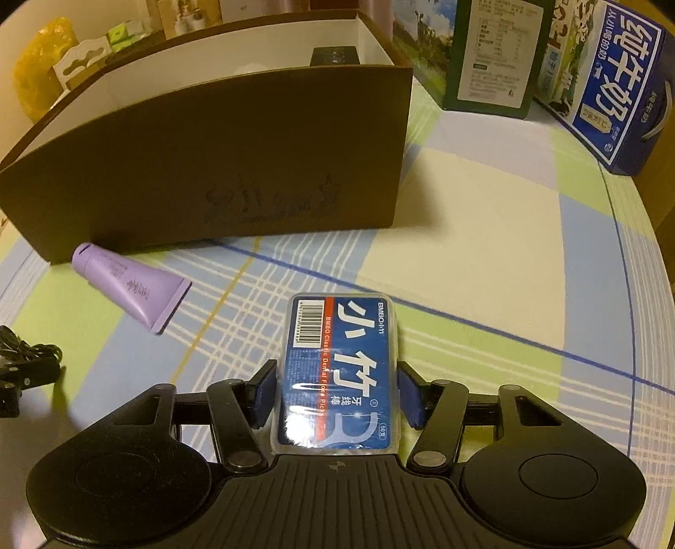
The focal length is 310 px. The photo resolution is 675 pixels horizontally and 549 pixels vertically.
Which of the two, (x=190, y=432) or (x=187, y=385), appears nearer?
(x=190, y=432)

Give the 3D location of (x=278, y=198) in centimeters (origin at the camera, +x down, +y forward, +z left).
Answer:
(-5.9, 18.9, 3.6)

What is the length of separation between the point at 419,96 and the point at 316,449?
40.2cm

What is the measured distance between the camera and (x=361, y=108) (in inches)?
5.45

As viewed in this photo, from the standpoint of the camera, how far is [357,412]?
0.114 m

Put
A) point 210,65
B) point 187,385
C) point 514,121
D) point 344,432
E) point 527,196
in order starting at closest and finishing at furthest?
point 344,432, point 187,385, point 527,196, point 210,65, point 514,121

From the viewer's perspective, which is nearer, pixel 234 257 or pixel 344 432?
pixel 344 432

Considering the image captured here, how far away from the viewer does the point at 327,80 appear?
124mm

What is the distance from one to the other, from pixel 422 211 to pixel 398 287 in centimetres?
7.2

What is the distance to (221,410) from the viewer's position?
3.06 inches

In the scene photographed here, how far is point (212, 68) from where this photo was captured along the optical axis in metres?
0.291

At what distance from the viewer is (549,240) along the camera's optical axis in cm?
21.0

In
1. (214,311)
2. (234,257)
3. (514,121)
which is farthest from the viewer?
(514,121)

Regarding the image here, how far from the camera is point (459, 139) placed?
28.2cm

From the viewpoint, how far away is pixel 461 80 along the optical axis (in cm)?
28.1

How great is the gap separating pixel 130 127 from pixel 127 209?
70 mm

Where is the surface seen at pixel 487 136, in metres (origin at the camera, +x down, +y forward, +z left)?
(-0.171, 0.288, -0.166)

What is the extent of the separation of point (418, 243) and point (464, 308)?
0.056 meters

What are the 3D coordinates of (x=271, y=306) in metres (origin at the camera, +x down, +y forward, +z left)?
(0.008, 0.192, 0.040)

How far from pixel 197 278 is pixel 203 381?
7.6cm

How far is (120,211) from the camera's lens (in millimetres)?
181

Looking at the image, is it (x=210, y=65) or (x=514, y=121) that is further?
(x=514, y=121)

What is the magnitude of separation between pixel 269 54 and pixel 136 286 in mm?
298
